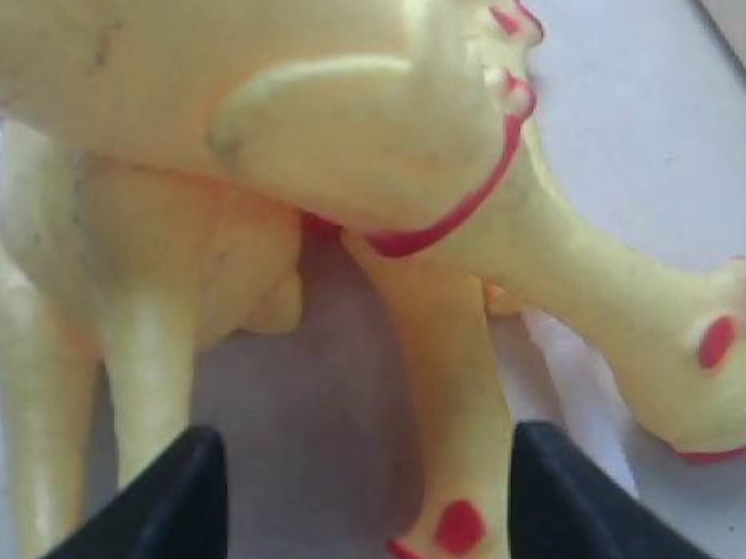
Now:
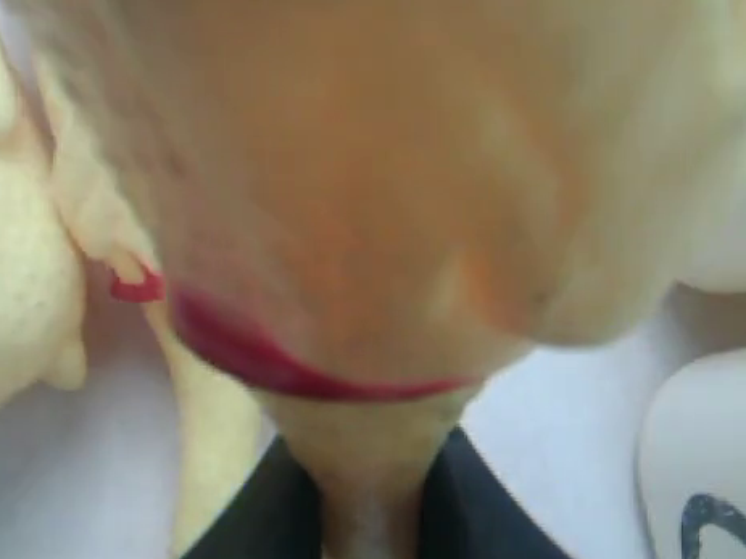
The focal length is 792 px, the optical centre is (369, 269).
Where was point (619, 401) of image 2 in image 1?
out of view
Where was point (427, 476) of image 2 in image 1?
on the gripper
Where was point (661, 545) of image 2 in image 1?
out of view
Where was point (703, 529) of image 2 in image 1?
out of view
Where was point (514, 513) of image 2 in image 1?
on the gripper
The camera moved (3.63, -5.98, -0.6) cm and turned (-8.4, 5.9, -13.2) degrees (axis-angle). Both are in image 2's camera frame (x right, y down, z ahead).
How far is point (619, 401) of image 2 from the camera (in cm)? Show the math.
In image 1: out of view, so can't triangulate
Depth by eye ≈ 30.9 cm
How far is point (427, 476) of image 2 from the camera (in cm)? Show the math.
In image 1: it moves with the camera, so can't triangulate
Depth by eye ≈ 9.9 cm
